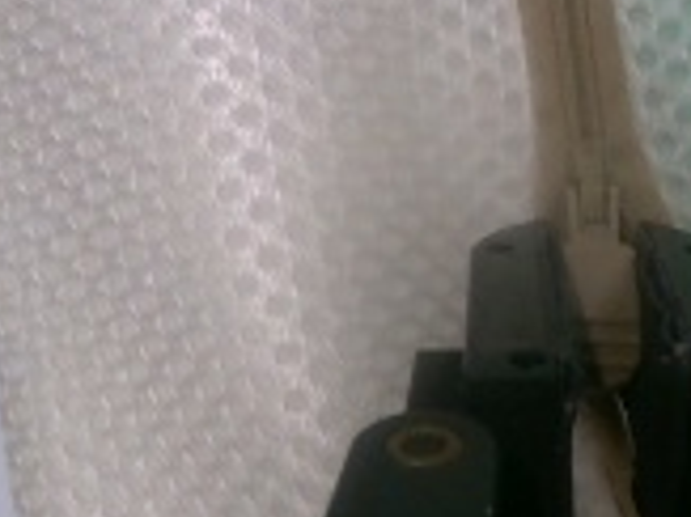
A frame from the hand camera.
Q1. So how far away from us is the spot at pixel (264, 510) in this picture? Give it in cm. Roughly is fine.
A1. 12 centimetres

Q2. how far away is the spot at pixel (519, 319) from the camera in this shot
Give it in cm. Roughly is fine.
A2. 8 centimetres

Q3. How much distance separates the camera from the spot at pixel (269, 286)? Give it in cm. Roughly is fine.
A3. 12 centimetres

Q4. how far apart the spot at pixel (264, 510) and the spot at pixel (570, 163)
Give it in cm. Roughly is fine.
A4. 6 centimetres

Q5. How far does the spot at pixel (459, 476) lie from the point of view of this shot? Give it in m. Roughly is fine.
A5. 0.07 metres

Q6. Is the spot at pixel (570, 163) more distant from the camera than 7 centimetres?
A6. yes

